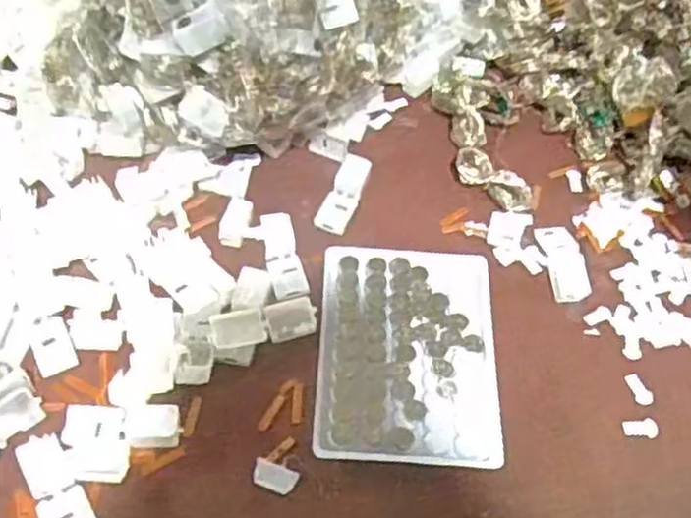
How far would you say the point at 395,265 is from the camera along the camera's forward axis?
17.65 inches

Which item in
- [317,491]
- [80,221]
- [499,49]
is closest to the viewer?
[317,491]

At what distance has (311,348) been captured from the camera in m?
0.415

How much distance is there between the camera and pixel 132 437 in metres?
0.378

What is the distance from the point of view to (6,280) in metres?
0.417

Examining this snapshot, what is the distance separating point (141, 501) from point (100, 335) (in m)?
0.093

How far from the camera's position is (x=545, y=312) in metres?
0.445

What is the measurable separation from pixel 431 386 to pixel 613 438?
99mm

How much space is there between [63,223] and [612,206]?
338 mm

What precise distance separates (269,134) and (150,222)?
88mm

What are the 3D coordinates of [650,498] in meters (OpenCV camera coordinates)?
(0.153, 0.120, 0.384)

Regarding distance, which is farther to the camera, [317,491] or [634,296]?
[634,296]

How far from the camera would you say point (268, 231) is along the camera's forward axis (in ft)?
1.500

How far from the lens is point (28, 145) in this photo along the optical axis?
479 millimetres

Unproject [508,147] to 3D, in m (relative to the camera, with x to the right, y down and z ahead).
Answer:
(0.109, -0.074, 0.515)

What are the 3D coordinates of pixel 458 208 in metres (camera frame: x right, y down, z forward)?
(0.071, -0.032, 0.488)

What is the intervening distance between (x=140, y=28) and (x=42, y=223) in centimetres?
12.5

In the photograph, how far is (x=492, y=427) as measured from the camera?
39.0cm

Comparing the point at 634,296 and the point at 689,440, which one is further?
the point at 634,296

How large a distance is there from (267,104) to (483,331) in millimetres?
172

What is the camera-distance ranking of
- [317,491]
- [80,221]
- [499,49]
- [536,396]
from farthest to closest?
1. [499,49]
2. [80,221]
3. [536,396]
4. [317,491]

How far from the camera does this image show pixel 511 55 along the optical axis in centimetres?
55.1

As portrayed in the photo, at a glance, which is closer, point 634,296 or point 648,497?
point 648,497
